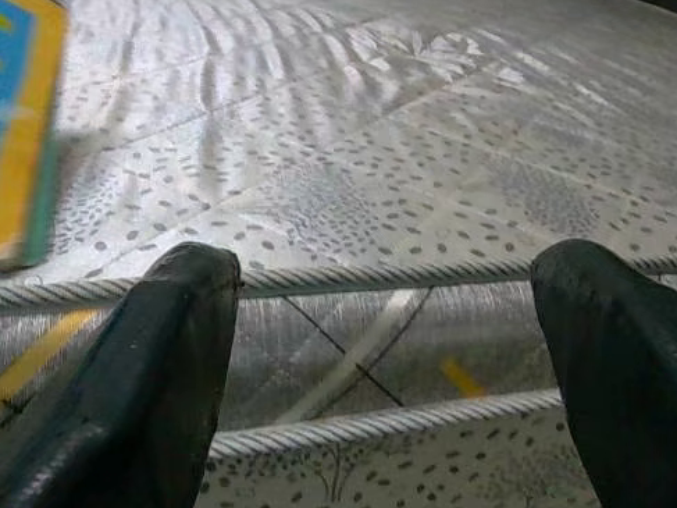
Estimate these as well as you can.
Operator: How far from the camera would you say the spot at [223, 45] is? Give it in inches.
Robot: 22.6
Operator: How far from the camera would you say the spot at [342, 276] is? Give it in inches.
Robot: 10.9
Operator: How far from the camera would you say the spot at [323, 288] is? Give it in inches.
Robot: 10.7
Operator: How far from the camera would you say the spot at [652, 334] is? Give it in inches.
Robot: 2.7
